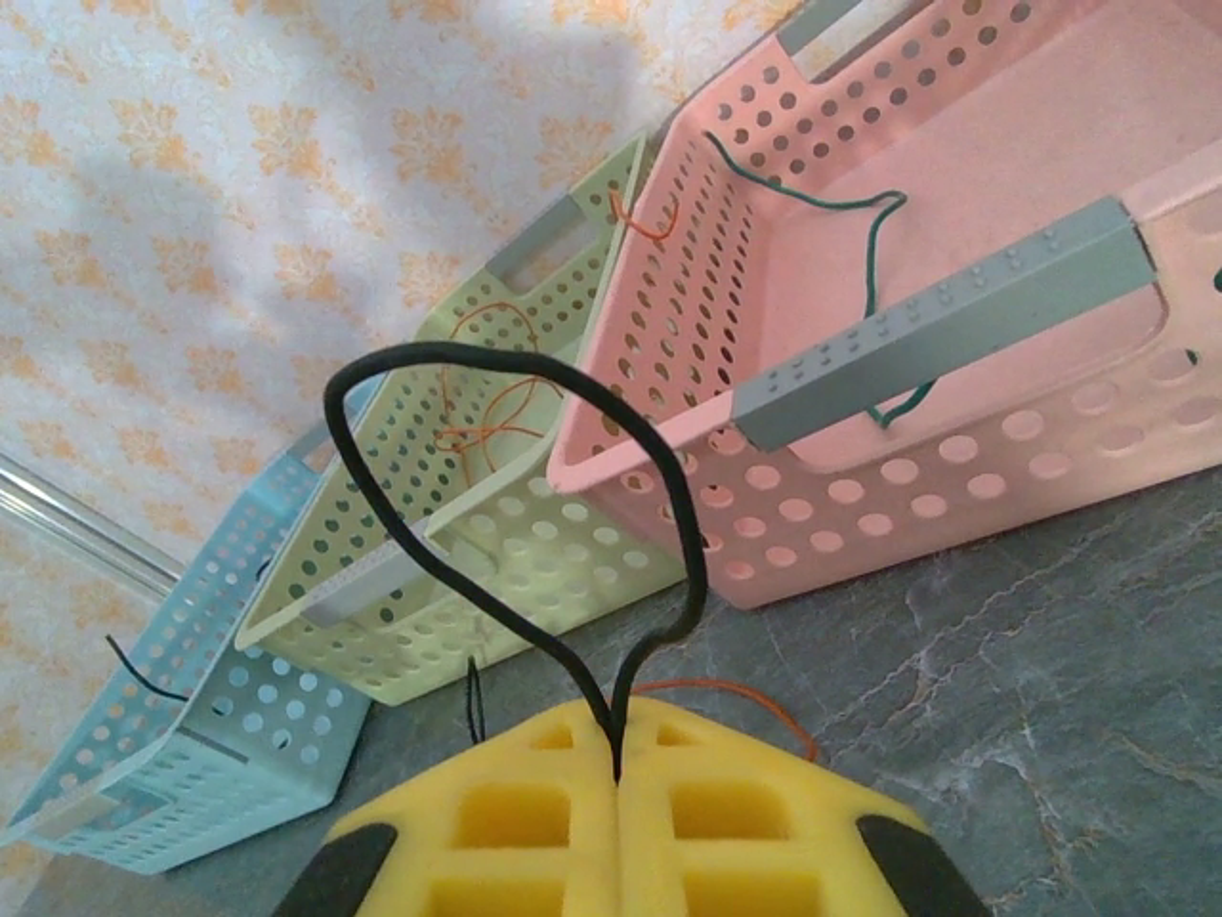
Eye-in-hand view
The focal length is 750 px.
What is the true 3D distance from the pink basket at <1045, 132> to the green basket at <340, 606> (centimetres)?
I'd say 33 centimetres.
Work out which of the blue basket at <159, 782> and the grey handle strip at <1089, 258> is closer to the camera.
the grey handle strip
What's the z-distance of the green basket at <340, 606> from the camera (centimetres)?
About 28 centimetres from the camera.
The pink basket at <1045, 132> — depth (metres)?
The pink basket at <1045, 132> sits about 0.29 metres away.
